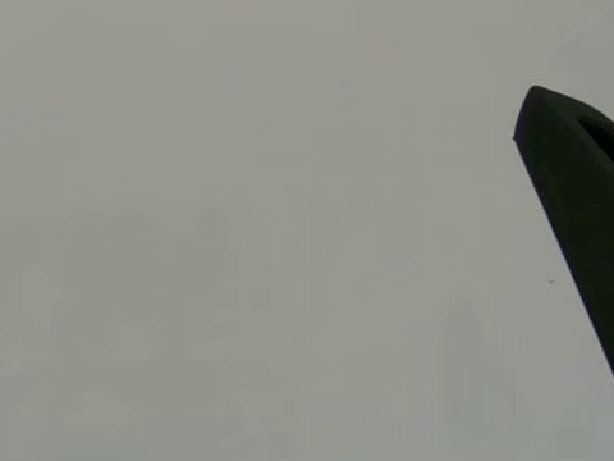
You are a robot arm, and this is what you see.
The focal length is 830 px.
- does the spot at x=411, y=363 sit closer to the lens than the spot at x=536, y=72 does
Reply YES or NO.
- YES
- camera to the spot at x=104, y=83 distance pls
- 0.485 m
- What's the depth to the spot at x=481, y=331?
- 0.372 m
